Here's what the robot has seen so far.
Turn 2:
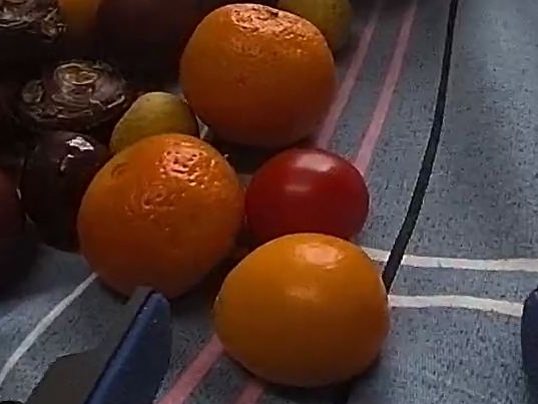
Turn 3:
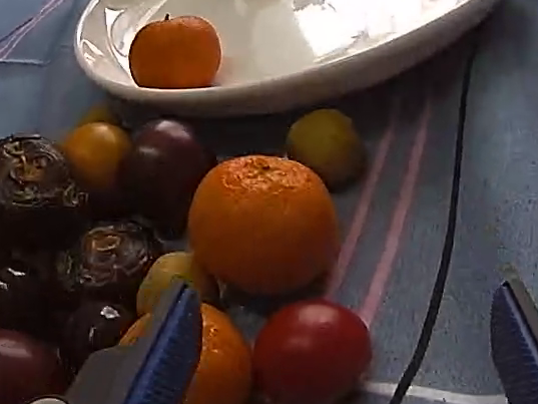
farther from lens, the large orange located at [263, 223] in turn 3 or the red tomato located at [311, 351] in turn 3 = large orange
